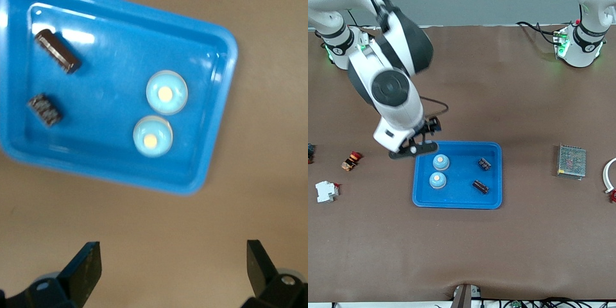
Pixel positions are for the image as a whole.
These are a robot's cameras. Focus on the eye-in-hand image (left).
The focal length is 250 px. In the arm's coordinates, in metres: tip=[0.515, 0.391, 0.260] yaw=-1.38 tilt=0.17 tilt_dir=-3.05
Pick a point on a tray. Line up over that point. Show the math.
Tray: pixel (105, 77)
Where the gripper would land: (184, 145)
Gap right in the image ~ -0.122 m
Gap up in the image ~ 0.113 m
Image right, in the arm's axes = (cos(yaw), sin(yaw)) = (cos(-1.38), sin(-1.38)) = (0.190, -0.982)
Image up, in the arm's axes = (-sin(yaw), cos(yaw)) = (0.982, 0.190)
Move = gap right * image right + gap up * image up = -0.122 * (0.190, -0.982) + 0.113 * (0.982, 0.190) = (0.088, 0.141) m
Goal = tip + move = (0.515, 0.391) + (0.088, 0.141) = (0.603, 0.532) m
Distance to move = sqrt(0.088**2 + 0.141**2) = 0.166 m
Lined up to begin with (within 0.02 m)? 0.166 >= 0.02, so no
